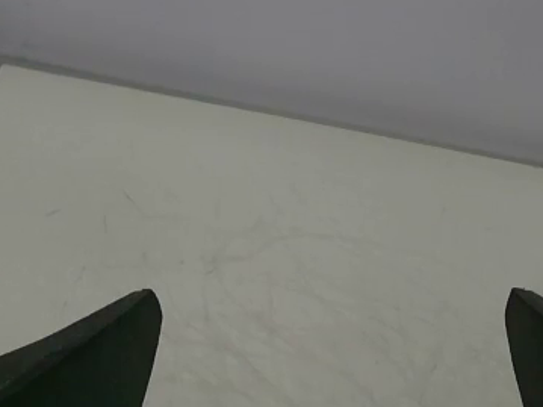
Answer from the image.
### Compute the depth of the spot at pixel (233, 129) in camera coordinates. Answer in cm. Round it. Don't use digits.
Seventy-two centimetres.

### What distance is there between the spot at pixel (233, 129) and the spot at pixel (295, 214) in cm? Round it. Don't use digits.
Fourteen centimetres.

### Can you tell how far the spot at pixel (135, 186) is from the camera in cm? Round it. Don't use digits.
Sixty-three centimetres.

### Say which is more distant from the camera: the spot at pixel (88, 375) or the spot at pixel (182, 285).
The spot at pixel (182, 285).

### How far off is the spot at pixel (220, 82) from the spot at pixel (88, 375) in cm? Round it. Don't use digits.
Sixty-six centimetres.

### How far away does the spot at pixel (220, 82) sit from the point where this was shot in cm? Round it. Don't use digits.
Seventy-five centimetres.

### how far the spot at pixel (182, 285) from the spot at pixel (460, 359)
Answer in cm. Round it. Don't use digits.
Twenty-eight centimetres.

